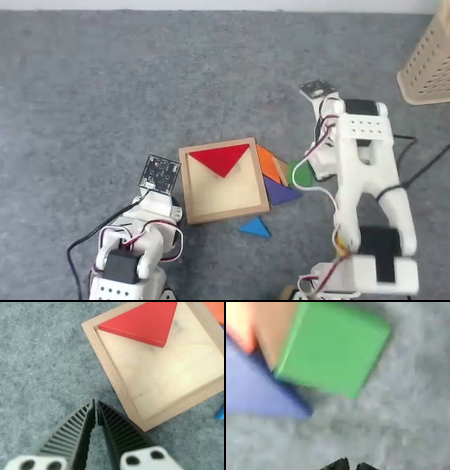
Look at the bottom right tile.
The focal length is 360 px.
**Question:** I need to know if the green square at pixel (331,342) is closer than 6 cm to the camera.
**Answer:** no

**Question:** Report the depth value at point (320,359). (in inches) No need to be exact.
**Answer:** 6 in or so.

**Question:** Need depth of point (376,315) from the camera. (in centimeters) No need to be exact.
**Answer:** About 14 cm from the camera.

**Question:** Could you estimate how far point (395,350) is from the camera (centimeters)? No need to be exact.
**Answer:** Roughly 15 cm.

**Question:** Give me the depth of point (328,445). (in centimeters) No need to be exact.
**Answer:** I'd say 17 cm.

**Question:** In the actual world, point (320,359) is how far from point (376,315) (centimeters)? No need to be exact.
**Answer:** It comes to 3 cm.

